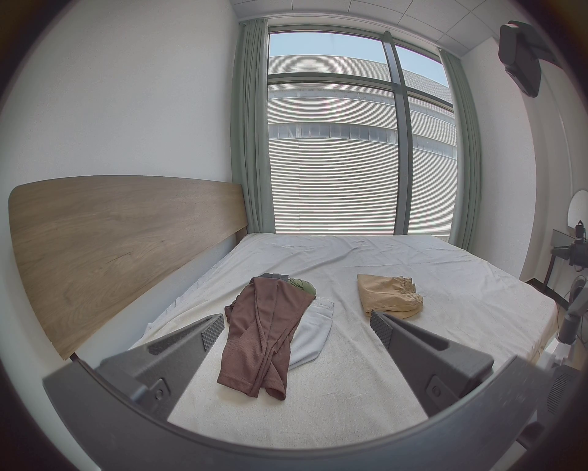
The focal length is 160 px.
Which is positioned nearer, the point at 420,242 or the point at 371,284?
the point at 371,284

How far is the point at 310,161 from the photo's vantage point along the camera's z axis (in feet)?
4.701

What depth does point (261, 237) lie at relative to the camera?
1.364 metres

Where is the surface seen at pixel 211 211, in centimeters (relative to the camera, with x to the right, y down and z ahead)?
(-49.7, -14.9, 88.4)

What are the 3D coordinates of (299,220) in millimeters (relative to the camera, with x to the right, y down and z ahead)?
(48, -154, 1563)

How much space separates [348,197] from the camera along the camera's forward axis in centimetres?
150.2

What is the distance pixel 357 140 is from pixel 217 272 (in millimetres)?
1635

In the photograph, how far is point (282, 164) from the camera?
145.2 centimetres

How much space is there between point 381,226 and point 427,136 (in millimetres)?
1133

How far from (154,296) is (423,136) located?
241.3 cm

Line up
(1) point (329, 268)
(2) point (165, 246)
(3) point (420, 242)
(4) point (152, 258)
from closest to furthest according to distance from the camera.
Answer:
(4) point (152, 258)
(2) point (165, 246)
(1) point (329, 268)
(3) point (420, 242)

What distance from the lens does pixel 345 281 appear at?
692mm

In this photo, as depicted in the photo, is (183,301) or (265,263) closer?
(183,301)

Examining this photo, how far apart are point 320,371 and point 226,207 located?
1.090 meters

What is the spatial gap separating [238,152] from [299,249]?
3.345 ft

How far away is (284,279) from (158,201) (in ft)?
1.961

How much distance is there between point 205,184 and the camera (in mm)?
828

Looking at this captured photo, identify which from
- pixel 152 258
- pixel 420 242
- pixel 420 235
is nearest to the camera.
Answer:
pixel 152 258

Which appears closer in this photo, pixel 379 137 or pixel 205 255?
pixel 205 255

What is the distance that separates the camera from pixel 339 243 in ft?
4.026

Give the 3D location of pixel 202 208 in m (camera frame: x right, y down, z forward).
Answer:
(-0.507, -0.150, 0.799)

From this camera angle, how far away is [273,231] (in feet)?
5.009

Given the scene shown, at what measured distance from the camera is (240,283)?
0.659m
